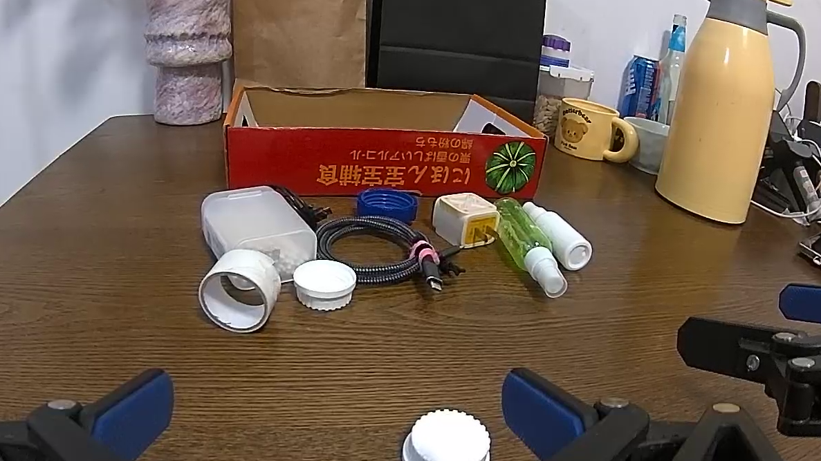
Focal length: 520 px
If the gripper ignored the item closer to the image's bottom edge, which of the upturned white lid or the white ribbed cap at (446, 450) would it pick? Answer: the upturned white lid
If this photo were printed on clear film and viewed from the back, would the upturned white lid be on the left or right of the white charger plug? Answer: right
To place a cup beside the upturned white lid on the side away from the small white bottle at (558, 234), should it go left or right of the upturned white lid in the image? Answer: left
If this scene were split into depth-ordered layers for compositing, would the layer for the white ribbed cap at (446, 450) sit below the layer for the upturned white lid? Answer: no
